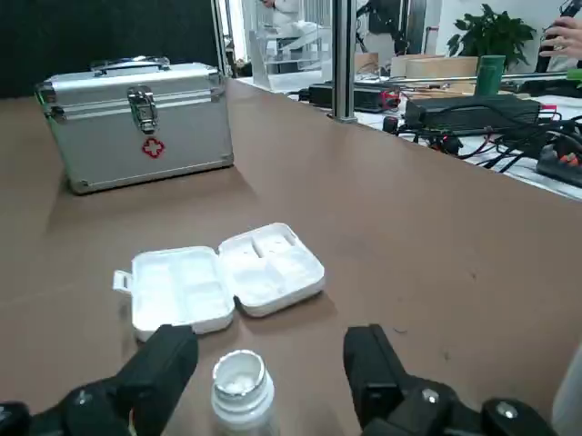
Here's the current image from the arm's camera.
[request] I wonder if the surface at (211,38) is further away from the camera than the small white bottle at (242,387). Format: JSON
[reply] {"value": true}
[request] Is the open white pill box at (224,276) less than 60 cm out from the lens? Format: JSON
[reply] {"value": true}
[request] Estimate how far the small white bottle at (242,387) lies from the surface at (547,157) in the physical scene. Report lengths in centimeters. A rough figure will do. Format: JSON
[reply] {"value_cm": 57}
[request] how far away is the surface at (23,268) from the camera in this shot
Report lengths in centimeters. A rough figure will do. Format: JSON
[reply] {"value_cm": 36}
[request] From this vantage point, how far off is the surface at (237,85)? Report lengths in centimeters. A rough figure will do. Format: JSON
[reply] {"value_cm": 152}
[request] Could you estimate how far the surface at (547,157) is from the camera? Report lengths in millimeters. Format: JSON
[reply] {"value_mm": 528}
